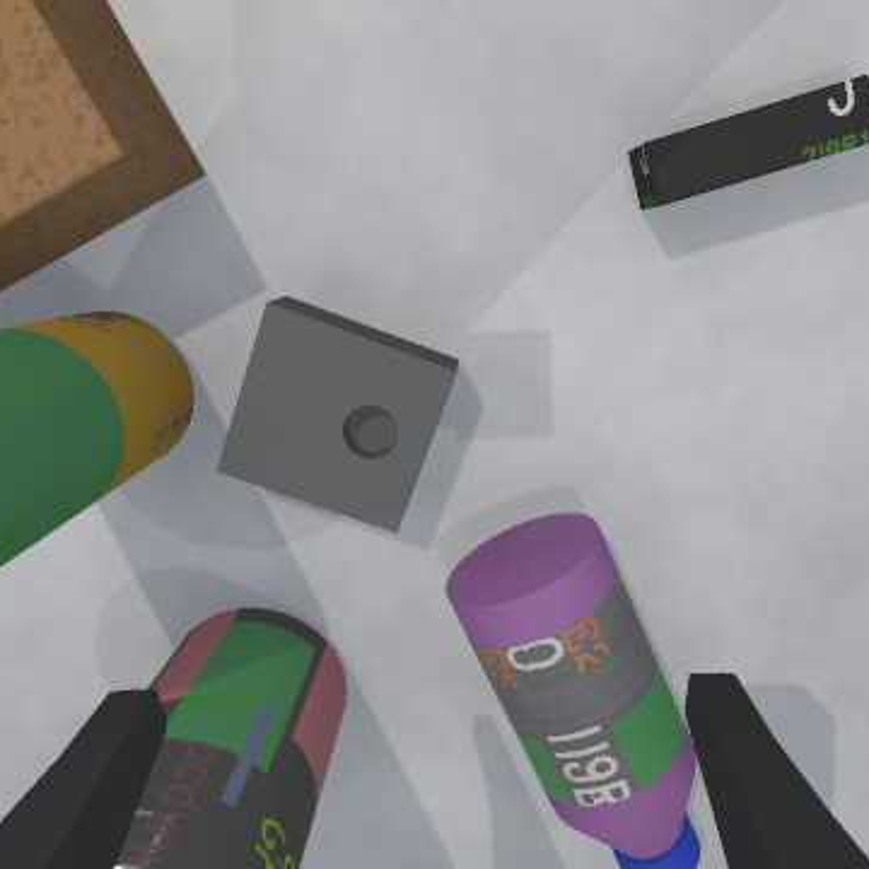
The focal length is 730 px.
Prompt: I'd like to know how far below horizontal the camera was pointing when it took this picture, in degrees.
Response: About 75 degrees.

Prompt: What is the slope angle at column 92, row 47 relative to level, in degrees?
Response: About 90 degrees.

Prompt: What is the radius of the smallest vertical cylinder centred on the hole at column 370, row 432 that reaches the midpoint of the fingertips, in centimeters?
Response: About 2.7 centimetres.

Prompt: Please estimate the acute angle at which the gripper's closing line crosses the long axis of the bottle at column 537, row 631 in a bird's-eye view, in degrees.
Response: About 68 degrees.

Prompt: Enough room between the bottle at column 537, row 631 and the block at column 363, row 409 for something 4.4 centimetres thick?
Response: Nope.

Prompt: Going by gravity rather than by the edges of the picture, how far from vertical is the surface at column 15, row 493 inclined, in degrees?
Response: About 0 degrees.

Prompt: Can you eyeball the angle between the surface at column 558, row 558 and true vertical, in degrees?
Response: About 0 degrees.

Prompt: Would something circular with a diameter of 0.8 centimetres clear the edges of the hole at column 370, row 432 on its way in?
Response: Yep.

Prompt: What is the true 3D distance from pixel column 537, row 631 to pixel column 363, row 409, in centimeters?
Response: About 8.7 centimetres.

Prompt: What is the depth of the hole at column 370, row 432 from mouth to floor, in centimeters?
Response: About 0.8 centimetres.

